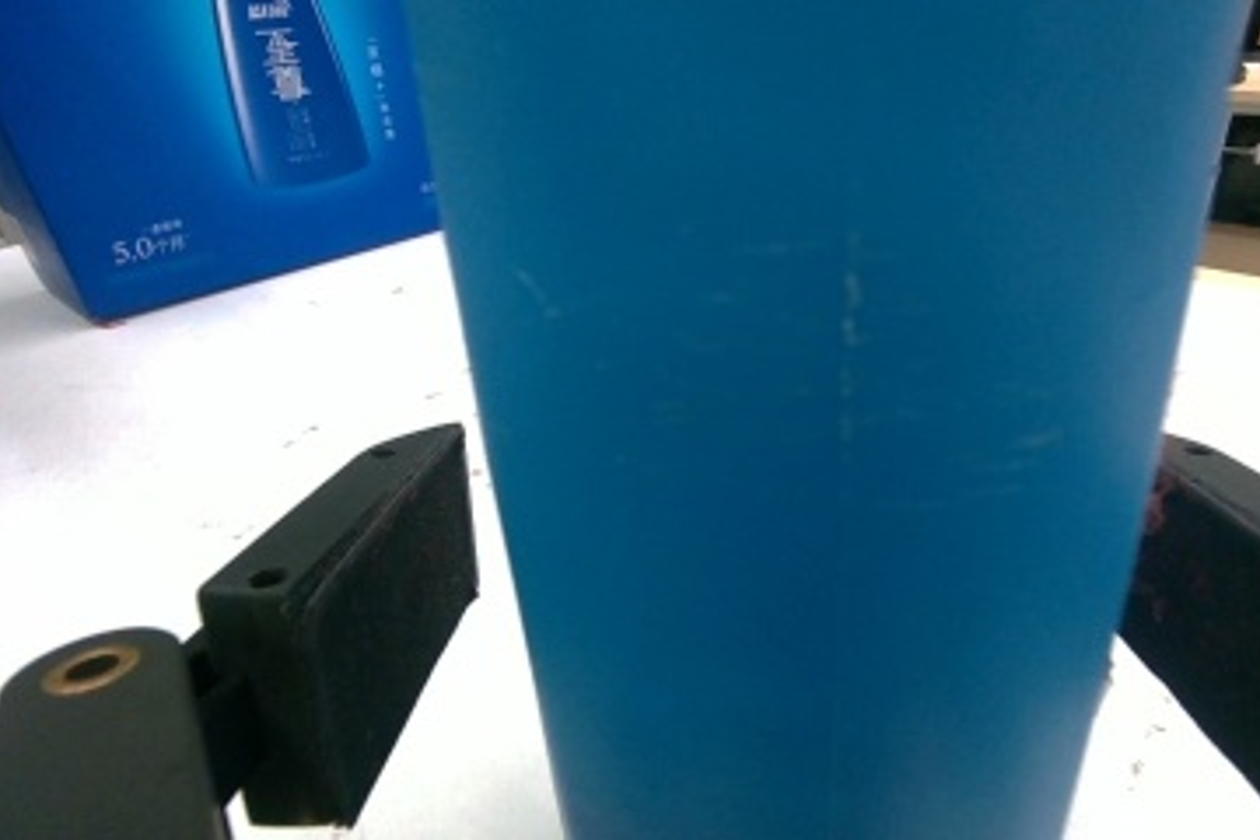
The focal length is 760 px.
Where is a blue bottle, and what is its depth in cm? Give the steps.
Pixel: (292, 92)
Edge pixels: (232, 99), (341, 74)
Span in pixels = √((341 − 232)² + (99 − 74)²) = 112 px
True span ≈ 5.8 cm
Depth = focal length × true span ÷ span in pixels = 760 × 5.8 ÷ 112 = 39.4 cm
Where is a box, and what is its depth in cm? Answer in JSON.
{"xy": [197, 131], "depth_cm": 37.7}
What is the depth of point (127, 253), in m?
0.37
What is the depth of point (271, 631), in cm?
6.1
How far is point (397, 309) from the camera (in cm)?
37.5
